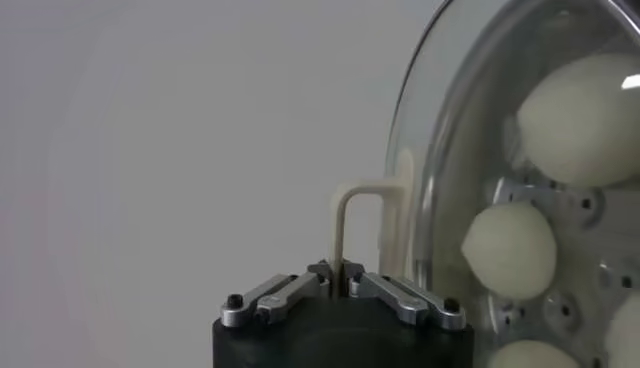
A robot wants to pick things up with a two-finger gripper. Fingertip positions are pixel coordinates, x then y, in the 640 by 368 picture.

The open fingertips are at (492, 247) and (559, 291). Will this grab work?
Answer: Yes

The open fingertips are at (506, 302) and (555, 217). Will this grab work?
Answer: Yes

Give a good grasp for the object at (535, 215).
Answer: [[518, 190], [524, 315]]

